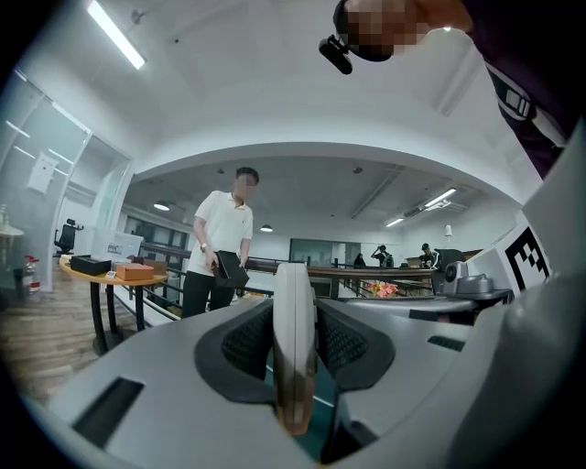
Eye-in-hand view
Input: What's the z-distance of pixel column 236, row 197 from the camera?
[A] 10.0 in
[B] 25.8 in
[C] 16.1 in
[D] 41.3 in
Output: D
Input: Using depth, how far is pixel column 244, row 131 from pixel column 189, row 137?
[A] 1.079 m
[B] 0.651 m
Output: A
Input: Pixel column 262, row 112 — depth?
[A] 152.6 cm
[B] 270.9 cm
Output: A
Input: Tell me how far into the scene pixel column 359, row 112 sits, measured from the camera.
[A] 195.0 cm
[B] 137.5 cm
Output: B
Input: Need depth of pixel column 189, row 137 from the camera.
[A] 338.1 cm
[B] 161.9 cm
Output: B
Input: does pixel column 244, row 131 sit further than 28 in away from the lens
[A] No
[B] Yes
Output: B
